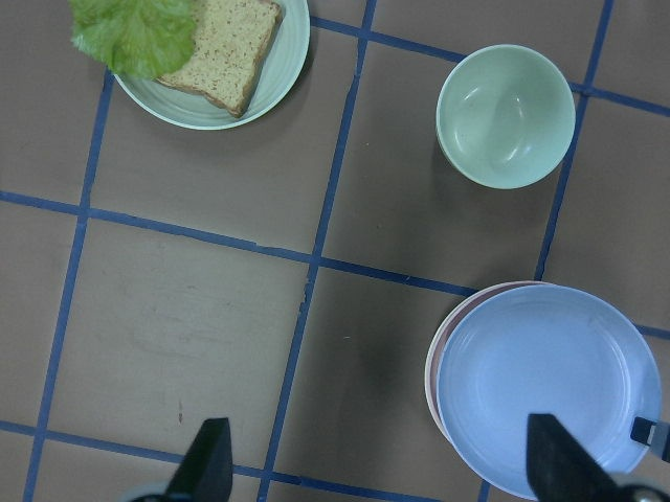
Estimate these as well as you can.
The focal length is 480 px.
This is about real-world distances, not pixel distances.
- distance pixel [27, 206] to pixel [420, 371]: 17.4 inches
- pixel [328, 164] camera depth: 19.9 inches
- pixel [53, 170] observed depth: 19.2 inches
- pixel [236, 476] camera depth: 20.5 inches
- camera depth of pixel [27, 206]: 19.2 inches
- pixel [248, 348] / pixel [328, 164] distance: 8.3 inches
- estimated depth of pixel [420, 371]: 20.8 inches
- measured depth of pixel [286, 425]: 20.5 inches
